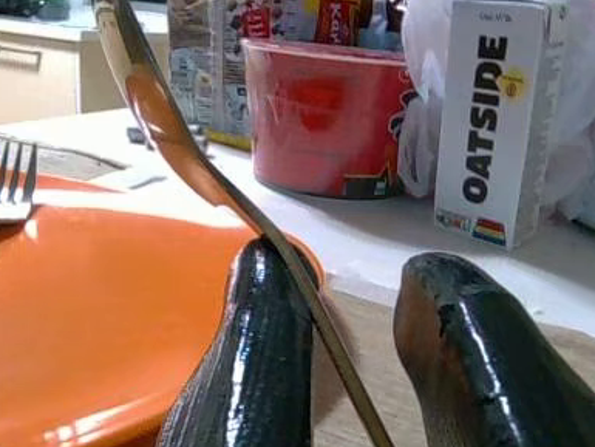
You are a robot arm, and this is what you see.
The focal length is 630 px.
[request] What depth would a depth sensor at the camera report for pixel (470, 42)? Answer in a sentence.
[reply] Its depth is about 28.6 centimeters.
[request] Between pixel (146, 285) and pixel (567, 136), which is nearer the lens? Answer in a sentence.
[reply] Pixel (146, 285) is in front.
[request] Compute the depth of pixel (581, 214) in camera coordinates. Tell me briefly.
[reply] Around 33.6 centimeters.
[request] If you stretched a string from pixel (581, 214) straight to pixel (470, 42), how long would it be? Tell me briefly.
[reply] About 12.0 centimeters, straight-line.
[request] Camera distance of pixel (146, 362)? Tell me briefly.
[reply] 16.3 centimeters, roughly.
